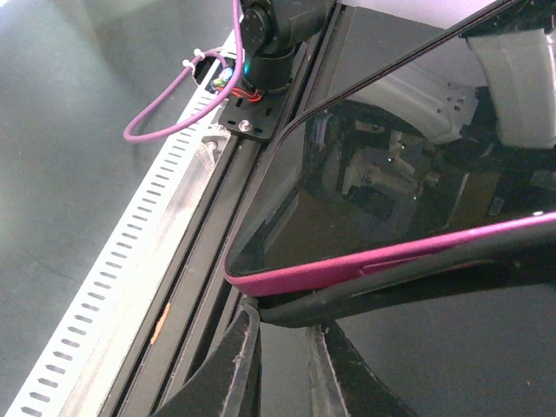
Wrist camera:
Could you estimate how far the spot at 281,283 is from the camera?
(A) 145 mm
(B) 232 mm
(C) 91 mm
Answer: C
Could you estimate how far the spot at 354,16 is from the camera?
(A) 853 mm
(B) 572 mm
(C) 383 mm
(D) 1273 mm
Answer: B
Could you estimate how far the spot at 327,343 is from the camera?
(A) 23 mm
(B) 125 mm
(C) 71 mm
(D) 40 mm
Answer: C
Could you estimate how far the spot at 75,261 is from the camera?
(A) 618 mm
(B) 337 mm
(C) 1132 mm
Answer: B
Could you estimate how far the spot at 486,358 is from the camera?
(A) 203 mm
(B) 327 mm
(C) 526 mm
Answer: B
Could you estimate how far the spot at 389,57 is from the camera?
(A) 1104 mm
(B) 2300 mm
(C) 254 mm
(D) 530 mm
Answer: D
